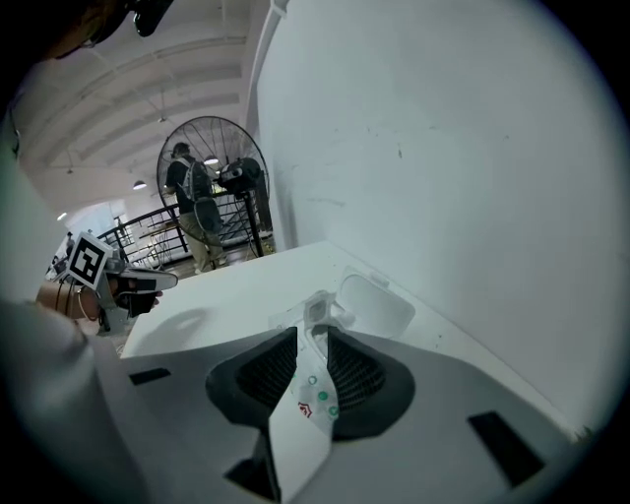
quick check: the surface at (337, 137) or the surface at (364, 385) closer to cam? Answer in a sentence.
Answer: Of the surface at (337, 137) and the surface at (364, 385), the shallower in depth is the surface at (364, 385).
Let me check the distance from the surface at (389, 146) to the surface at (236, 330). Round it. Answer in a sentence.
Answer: The surface at (389, 146) and the surface at (236, 330) are 42 cm apart.
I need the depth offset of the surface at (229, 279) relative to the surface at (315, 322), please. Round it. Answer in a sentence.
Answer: Relative to the camera, the surface at (229, 279) is deeper than the surface at (315, 322) by 21 cm.
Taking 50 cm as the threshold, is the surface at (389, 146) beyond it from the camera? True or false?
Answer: False
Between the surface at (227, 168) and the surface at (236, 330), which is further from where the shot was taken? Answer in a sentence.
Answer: Comparing the surface at (227, 168) and the surface at (236, 330), the more distant object is the surface at (227, 168).
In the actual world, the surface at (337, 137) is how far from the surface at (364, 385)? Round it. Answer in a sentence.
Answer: The segment joining the surface at (337, 137) and the surface at (364, 385) has a length of 46 cm.
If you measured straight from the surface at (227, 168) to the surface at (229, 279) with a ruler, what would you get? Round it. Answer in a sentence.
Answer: The distance from the surface at (227, 168) to the surface at (229, 279) is 60 cm.
